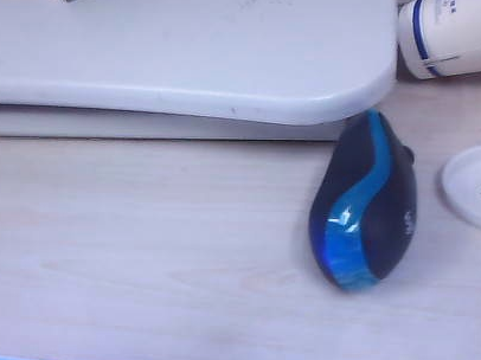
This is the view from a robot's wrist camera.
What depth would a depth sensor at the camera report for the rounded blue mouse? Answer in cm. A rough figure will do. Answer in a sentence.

The rounded blue mouse is at a depth of 23 centimetres.

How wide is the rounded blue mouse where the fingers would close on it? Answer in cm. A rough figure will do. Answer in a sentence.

To fit around the rounded blue mouse, the fingers should spread 5 centimetres.

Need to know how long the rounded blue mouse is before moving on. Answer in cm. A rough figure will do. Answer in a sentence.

Measured along its longest side, the rounded blue mouse is about 8 centimetres.

